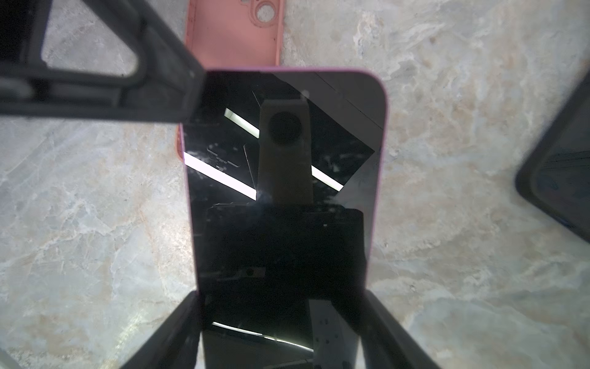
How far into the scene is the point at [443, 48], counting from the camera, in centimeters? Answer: 15.3
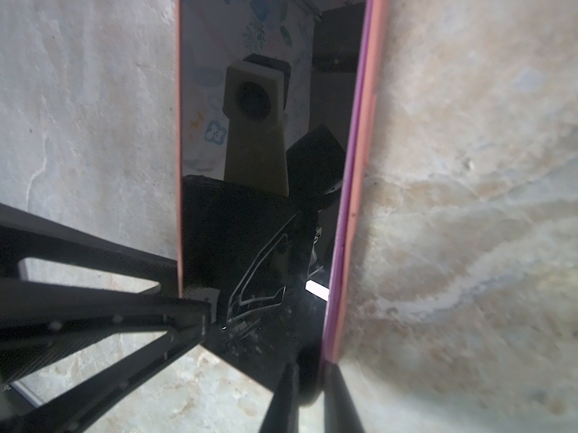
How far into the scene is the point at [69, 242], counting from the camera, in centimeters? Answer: 11.0
